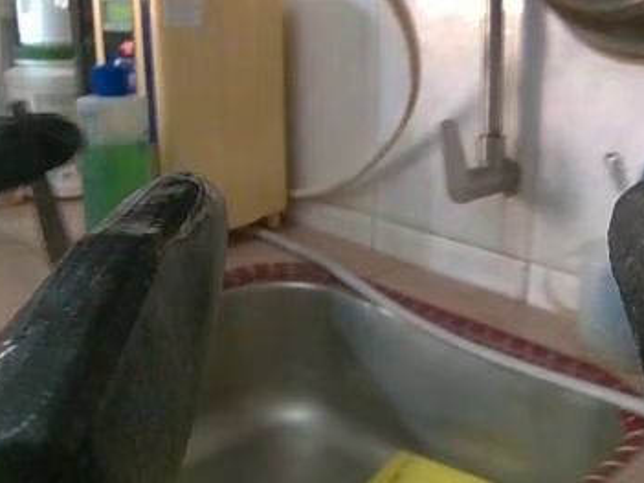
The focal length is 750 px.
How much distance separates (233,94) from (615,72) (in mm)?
387

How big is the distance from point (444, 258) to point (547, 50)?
0.226 m

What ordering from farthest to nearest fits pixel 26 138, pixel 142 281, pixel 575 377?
pixel 575 377 > pixel 26 138 > pixel 142 281

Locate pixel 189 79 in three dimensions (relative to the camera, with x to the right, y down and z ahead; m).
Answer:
(-0.130, -0.160, 0.721)

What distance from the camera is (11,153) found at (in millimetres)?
320

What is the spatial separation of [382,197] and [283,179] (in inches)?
5.19

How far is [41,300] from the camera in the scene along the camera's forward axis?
0.231 feet

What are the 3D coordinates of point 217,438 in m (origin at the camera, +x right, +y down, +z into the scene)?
(-0.097, 0.182, 0.721)

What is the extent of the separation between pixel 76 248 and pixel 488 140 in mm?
557

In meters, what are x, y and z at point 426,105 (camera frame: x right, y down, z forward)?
(0.100, -0.130, 0.690)

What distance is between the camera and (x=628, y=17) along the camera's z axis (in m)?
0.451

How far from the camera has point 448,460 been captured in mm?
637

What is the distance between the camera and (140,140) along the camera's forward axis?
659 millimetres

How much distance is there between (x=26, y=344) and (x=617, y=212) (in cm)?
7.5

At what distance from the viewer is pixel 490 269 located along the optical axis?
0.673 meters

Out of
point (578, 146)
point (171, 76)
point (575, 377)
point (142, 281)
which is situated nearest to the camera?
point (142, 281)

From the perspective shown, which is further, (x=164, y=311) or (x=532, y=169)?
(x=532, y=169)

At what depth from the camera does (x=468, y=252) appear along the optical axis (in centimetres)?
68.8

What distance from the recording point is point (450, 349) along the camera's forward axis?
60.4 cm

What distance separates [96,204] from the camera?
66.5 centimetres

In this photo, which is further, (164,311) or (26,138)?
(26,138)

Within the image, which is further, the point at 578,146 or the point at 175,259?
the point at 578,146

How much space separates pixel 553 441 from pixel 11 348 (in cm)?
52.9
